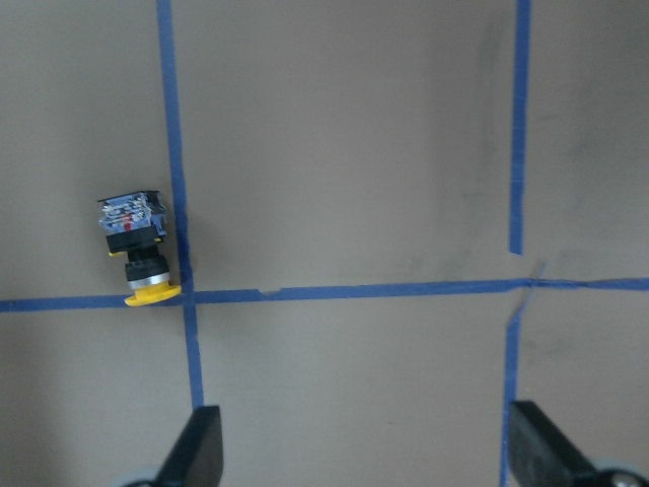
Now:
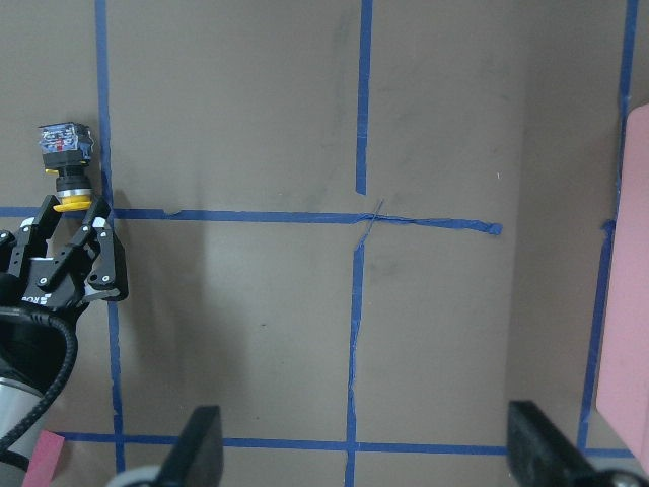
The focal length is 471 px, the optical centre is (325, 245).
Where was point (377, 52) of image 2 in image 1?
[537, 68]
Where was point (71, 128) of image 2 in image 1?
[140, 198]
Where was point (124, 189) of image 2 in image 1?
[207, 266]
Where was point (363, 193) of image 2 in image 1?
[519, 253]
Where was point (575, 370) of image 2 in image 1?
out of view
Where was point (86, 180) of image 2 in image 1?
[162, 261]
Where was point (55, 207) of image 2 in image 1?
[127, 301]
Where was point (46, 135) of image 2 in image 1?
[108, 211]
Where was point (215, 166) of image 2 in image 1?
[323, 231]
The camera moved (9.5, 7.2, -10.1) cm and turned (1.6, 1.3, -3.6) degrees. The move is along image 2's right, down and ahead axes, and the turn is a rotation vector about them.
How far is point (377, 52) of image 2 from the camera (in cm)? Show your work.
Same point in image 1: (537, 68)
Lens distortion: small
Corrected for the turn = (537, 68) rotated by (-1.6, -1.3, 3.6) degrees = (532, 98)
Shift in x = 532 − 377 = 155 px
Pixels from centre = 532 − 325 = 207 px
Depth = (focal length × move right − pixels from centre × move ahead) ÷ shift = (471 × 9.5 − 207 × (-10.1)) ÷ 155 = (4474.5 − (-2090.7)) ÷ 155 = 6565.2 ÷ 155 = 42.4 cm
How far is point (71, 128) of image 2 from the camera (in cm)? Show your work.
Same point in image 1: (140, 198)
Lens distortion: small
Corrected for the turn = (140, 198) rotated by (-1.6, -1.3, 3.6) degrees = (131, 199)
Shift in y = 199 − 128 = 71 px
Pixels from centre = 199 − 245 = -46 px
Depth = (focal length × move down − pixels from centre × move ahead) ÷ shift = (471 × 7.2 − (-46) × (-10.1)) ÷ 71 = (3391.2 − 464.6) ÷ 71 = 2926.6 ÷ 71 = 41.2 cm
